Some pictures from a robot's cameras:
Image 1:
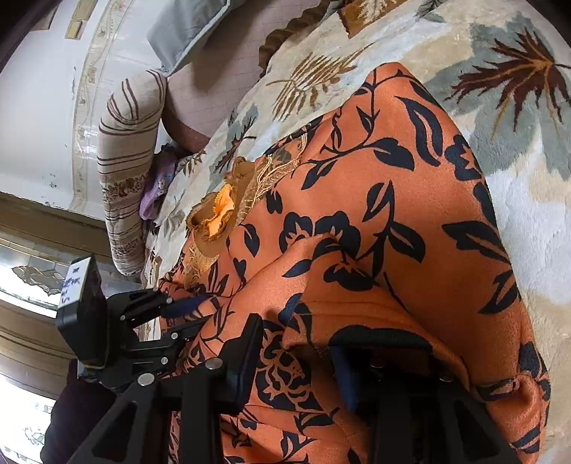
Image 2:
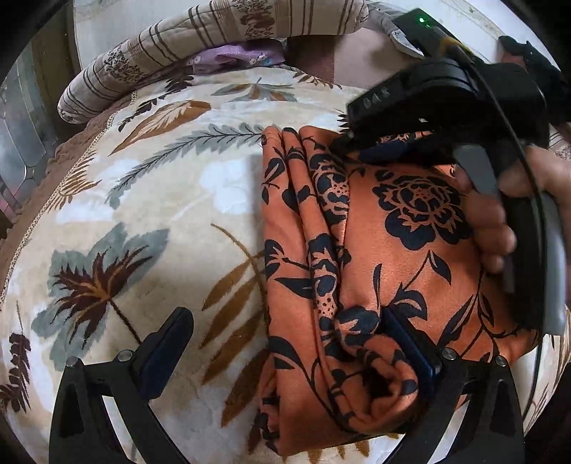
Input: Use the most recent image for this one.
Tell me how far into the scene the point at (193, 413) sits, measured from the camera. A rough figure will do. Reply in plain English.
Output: The z-distance from the camera to the point at (193, 413) is 0.08 m.
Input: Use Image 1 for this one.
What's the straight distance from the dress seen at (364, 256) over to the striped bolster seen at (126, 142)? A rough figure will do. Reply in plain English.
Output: Straight-line distance, the dress seen at (364, 256) to the striped bolster seen at (126, 142): 0.51 m.
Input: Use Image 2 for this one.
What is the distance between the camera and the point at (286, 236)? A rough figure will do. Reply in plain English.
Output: Looking through the camera, the point at (286, 236) is about 0.13 m away.
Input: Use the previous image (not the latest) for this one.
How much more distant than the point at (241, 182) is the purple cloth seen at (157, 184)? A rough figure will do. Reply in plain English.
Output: Compared with the point at (241, 182), the purple cloth seen at (157, 184) is farther from the lens by 0.31 m.
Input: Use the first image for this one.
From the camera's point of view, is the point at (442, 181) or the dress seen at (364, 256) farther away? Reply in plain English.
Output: Looking at the dress seen at (364, 256) and the point at (442, 181), the one further back is the dress seen at (364, 256).
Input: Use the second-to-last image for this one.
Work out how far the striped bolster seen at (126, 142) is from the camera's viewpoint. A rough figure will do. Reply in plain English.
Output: The distance between the lens and the striped bolster seen at (126, 142) is 0.38 m.
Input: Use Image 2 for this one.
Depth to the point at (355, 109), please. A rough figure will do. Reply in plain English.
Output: The z-distance from the camera to the point at (355, 109) is 0.11 m.
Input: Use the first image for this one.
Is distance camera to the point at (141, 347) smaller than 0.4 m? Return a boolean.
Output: true
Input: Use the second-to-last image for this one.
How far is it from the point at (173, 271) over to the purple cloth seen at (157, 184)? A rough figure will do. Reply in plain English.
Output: Measured point to point, the point at (173, 271) and the purple cloth seen at (157, 184) are 0.28 m apart.
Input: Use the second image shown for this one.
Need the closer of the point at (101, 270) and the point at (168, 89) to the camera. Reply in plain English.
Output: Of the point at (101, 270) and the point at (168, 89), the shallower in depth is the point at (101, 270).
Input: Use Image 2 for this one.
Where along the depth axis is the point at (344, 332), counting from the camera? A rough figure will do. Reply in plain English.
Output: The z-distance from the camera to the point at (344, 332) is 0.09 m.
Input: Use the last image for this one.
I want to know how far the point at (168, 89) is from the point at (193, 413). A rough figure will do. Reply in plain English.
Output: The vector from the point at (168, 89) to the point at (193, 413) has a length of 0.54 m.
